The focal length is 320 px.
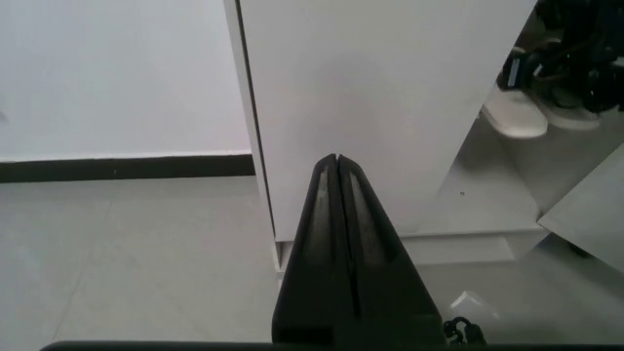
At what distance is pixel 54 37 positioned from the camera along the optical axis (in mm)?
491

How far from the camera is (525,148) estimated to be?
558 mm

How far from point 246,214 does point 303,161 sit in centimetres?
34.9

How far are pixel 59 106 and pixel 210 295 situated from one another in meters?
0.44

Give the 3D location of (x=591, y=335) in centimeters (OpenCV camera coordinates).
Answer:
(49.5, 27.6, 55.4)

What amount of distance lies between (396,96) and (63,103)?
0.60 metres

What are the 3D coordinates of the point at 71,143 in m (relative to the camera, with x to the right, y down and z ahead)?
(-0.487, -0.073, 0.644)

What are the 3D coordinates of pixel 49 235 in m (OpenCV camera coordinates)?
(-0.529, 0.114, 0.640)

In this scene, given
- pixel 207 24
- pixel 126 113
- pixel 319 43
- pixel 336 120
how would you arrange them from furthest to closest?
pixel 126 113 → pixel 207 24 → pixel 336 120 → pixel 319 43

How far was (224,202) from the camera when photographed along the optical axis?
0.69 meters

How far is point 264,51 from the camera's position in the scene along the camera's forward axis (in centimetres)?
25.7

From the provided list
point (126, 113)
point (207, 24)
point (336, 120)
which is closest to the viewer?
point (336, 120)

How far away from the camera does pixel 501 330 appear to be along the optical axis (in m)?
0.56

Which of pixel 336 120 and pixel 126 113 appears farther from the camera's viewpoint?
pixel 126 113

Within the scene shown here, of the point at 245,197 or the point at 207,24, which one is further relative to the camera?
the point at 245,197

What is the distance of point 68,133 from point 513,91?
760 mm

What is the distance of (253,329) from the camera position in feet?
1.79

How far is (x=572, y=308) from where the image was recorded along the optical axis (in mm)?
577

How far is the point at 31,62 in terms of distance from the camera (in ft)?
1.70

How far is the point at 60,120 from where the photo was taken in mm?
603

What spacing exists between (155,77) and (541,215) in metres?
0.68

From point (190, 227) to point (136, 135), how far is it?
214mm

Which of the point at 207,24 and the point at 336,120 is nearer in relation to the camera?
the point at 336,120
